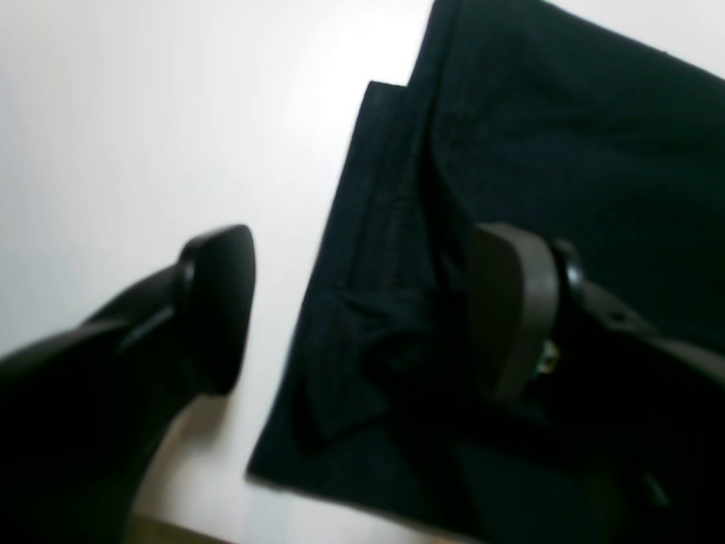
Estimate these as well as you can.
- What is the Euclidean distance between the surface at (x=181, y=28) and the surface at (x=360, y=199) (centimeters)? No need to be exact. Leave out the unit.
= 10
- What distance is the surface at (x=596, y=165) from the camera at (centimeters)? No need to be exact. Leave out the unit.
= 15
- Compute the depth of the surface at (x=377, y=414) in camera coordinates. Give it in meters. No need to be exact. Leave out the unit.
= 0.13
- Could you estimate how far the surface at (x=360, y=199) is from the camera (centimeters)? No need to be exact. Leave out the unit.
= 15
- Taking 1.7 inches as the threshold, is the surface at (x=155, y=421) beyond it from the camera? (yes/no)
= Yes.
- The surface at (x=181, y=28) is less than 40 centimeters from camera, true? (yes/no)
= Yes.
